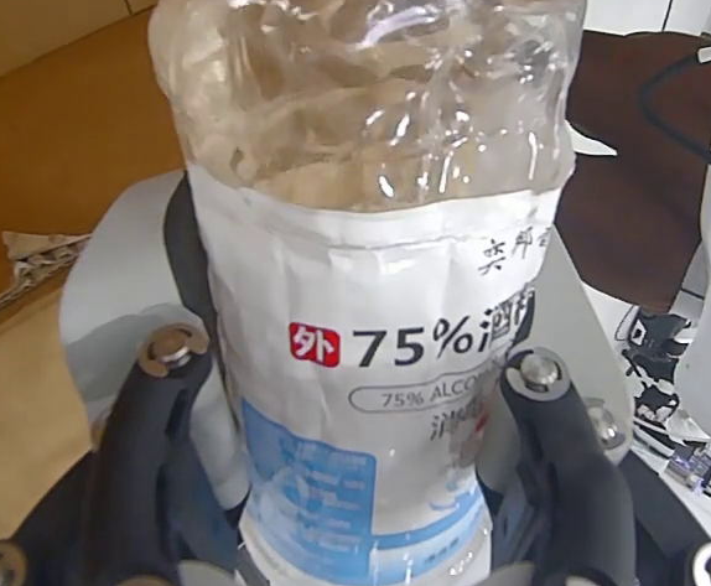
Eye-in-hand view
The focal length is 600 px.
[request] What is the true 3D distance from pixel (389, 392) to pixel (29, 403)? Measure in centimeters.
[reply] 14.1 centimeters
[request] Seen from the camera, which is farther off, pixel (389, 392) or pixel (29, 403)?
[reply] pixel (29, 403)
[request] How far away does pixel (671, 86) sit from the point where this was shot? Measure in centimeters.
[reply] 73.8 centimeters
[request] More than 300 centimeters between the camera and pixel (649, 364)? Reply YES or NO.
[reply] YES
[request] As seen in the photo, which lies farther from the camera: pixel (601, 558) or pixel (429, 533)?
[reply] pixel (429, 533)
